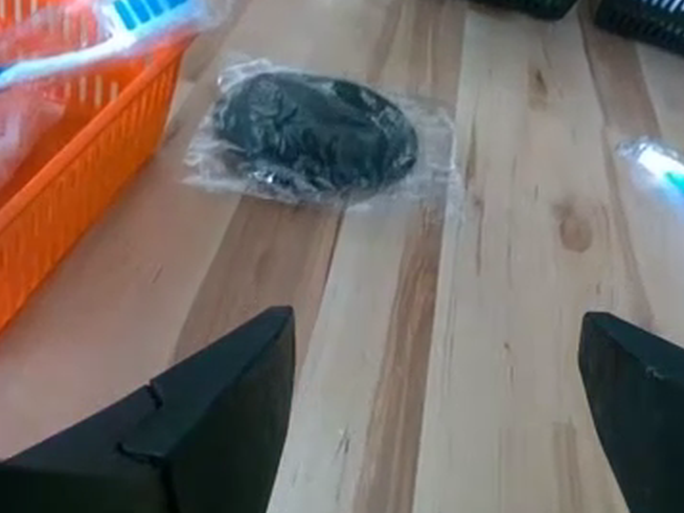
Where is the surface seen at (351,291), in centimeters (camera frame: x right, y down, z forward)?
(0.4, 1.4, 24.5)

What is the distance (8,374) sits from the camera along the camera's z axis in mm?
199

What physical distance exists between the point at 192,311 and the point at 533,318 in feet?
0.45

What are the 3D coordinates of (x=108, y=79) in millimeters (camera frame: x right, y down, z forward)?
(-95, -72, 257)

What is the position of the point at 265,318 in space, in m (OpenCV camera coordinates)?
(-0.012, 0.010, 0.102)

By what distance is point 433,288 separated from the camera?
0.25m

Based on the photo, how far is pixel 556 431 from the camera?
0.723 ft

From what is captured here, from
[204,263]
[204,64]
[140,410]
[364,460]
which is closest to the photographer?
[140,410]

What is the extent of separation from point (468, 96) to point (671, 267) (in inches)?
5.76

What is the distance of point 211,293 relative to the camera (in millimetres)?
232

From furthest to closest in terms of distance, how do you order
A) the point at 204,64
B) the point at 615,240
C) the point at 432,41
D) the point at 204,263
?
1. the point at 432,41
2. the point at 204,64
3. the point at 615,240
4. the point at 204,263

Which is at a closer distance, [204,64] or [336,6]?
[204,64]

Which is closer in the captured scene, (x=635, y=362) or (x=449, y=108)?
(x=635, y=362)

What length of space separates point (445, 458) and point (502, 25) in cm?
32.7

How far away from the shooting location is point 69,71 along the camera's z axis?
21.9 centimetres

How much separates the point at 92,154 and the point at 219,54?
149 millimetres

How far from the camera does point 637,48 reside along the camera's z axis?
0.45 meters

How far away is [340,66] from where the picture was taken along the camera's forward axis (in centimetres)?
34.9

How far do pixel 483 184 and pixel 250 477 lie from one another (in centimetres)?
24.6

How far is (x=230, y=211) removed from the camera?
10.25 inches

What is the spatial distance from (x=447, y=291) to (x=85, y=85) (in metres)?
0.17

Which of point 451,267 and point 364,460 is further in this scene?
point 451,267

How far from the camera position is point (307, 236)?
0.852ft
